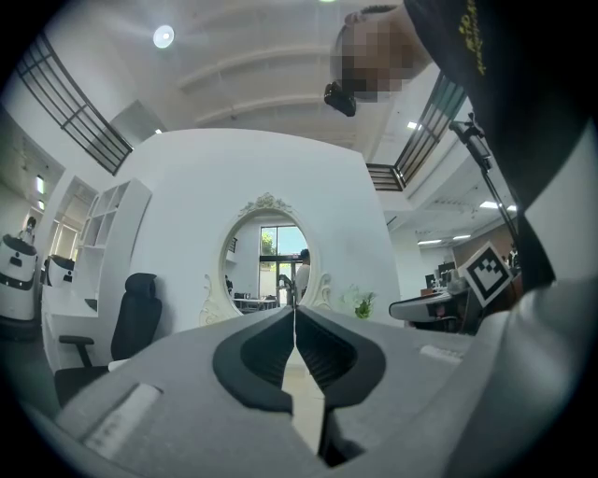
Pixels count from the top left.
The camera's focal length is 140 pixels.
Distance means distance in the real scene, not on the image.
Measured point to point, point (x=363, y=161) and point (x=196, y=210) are 122.1 centimeters apart.
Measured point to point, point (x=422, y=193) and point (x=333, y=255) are 324.2 centimeters apart.
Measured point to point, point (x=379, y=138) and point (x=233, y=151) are 424.0 centimeters apart.
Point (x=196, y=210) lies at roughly 84.5 centimeters from the camera.
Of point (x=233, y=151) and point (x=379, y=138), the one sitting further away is point (x=379, y=138).
